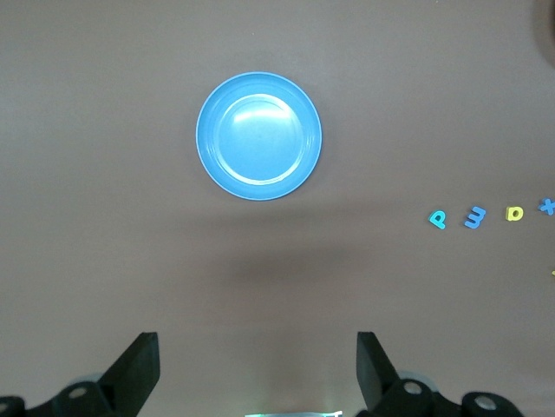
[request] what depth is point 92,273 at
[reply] It's about 0.599 m away.
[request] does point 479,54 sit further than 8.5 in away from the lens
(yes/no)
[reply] Yes.
